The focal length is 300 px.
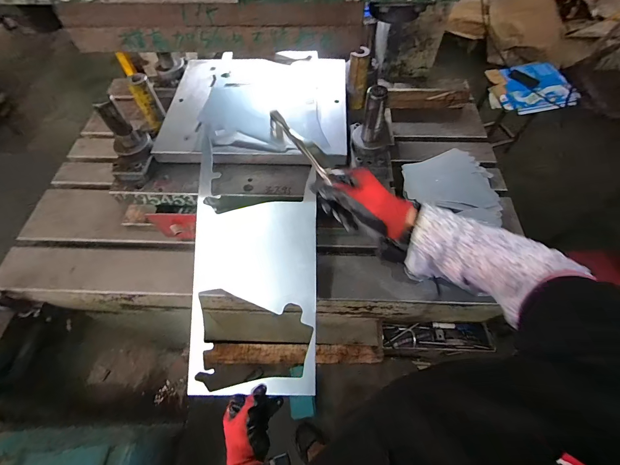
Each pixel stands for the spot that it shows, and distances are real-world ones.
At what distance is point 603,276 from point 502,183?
3.066 feet

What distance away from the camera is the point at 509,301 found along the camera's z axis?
0.373 meters

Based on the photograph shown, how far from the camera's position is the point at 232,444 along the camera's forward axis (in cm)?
48.5

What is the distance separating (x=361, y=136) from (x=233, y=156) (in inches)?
10.70

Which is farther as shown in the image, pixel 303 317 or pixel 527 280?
pixel 303 317

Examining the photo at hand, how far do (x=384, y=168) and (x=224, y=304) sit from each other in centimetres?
48.1

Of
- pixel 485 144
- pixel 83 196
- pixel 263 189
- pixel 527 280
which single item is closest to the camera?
pixel 527 280

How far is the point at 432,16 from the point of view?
3.018 feet

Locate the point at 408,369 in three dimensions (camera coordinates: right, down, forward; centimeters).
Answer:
(42.9, 59.3, 130.2)

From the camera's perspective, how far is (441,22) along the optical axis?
0.958 m

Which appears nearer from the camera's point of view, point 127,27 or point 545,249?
point 545,249

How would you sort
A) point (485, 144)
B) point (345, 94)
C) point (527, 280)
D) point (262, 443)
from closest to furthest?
point (527, 280)
point (262, 443)
point (345, 94)
point (485, 144)

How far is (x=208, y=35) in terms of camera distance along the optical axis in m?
0.410

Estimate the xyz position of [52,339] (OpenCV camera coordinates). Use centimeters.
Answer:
(-131.4, 54.5, 153.2)

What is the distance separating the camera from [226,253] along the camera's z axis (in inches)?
23.18

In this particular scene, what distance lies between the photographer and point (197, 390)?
1.775 ft

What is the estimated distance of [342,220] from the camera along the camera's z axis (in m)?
0.451

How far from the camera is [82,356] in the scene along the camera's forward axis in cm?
157.6

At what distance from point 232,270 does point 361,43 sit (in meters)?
0.579

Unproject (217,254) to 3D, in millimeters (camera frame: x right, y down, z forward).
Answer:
(-180, 43, 586)

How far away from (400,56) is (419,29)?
9.5 cm

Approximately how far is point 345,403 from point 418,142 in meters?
1.171
